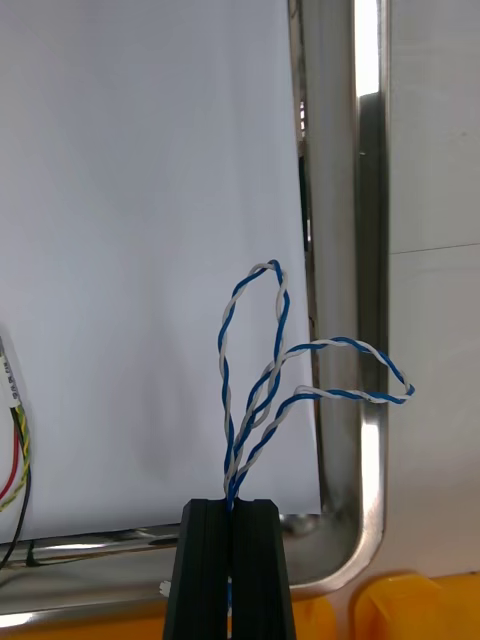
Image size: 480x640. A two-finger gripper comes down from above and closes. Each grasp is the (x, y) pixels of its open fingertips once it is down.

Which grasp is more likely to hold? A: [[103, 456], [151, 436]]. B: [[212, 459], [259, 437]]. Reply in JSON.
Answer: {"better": "B", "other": "misses"}

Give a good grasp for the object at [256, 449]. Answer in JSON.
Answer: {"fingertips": [[203, 456], [269, 436]]}

